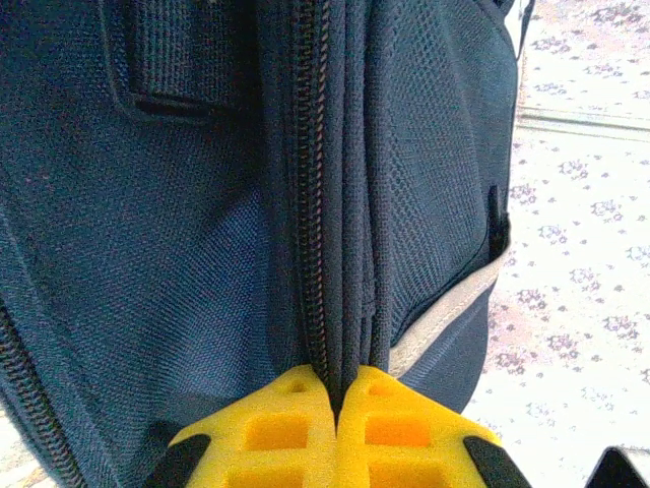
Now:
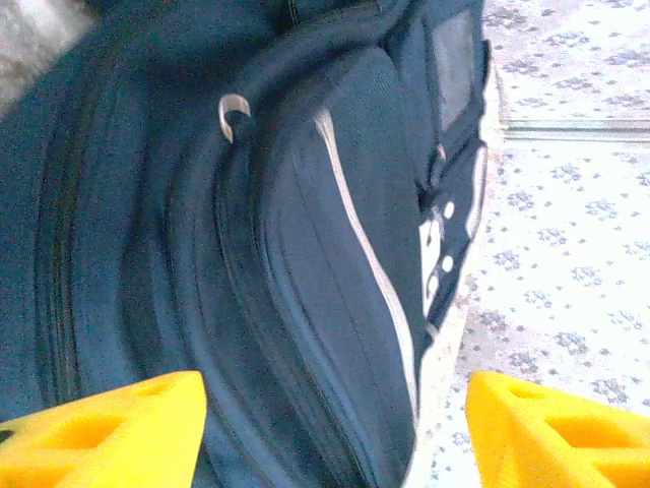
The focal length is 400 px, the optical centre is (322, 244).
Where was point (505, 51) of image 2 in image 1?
[541, 23]
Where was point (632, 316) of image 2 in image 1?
[627, 323]
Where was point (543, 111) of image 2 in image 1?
[560, 99]
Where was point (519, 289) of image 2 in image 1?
[513, 286]
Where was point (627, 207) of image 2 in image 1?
[633, 210]
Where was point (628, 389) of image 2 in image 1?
[615, 397]
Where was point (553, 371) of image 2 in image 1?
[540, 373]
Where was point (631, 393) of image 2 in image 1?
[618, 401]
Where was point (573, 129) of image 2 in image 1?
[587, 123]
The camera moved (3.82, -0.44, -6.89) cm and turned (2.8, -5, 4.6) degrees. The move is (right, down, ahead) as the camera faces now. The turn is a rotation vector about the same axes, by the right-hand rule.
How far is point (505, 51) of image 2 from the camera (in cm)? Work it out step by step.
Match in image 1: (541, 23)
Lens distortion: small
With the camera's turn undone = (541, 23) rotated by (-2.8, 5, -4.6) degrees = (563, 19)
Disparity in x = 563 - 505 = 58 px
Pixels from centre = 563 - 322 = 241 px
Depth = (focal length · move right - pixels from centre · move ahead) / disparity = (400 · 3.82 - 241 · (-6.89)) / 58 = (1528 - (-1660.49)) / 58 = 3188.49 / 58 = 55.0 cm
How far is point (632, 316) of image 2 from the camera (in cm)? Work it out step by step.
Match in image 1: (627, 323)
Lens distortion: small
With the camera's turn undone = (627, 323) rotated by (-2.8, 5, -4.6) degrees = (697, 322)
Disparity in x = 697 - 632 = 65 px
Pixels from centre = 697 - 322 = 375 px
Depth = (focal length · move right - pixels from centre · move ahead) / disparity = (400 · 3.82 - 375 · (-6.89)) / 65 = (1528 - (-2583.75)) / 65 = 4111.75 / 65 = 63.3 cm
